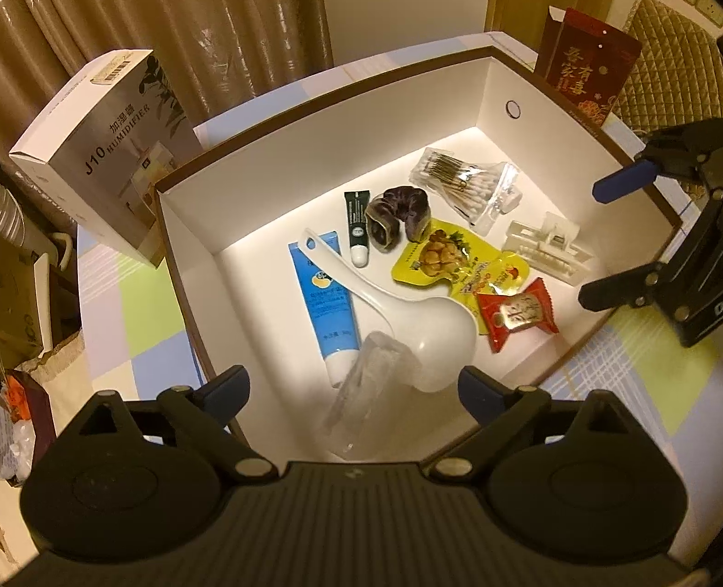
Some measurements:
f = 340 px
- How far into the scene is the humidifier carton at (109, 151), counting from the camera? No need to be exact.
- 0.20 m
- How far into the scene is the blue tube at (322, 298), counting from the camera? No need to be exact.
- 0.28 m
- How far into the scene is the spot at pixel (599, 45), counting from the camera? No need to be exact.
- 0.24 m
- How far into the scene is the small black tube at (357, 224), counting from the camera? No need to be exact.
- 0.31 m
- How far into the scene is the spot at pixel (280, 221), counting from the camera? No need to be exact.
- 0.33 m
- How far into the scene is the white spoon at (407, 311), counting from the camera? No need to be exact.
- 0.27 m
